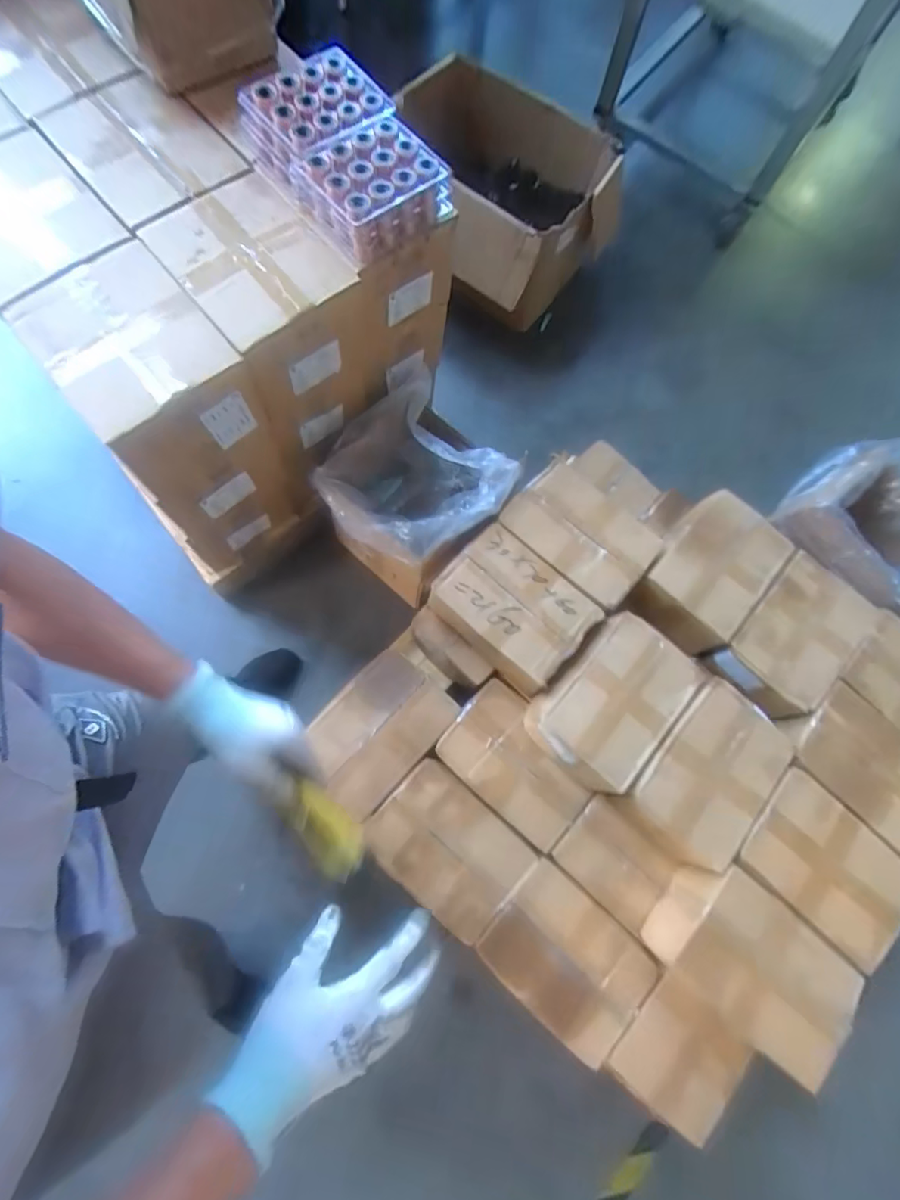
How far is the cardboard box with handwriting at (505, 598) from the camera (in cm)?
105.7
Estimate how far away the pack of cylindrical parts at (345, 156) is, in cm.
88.4
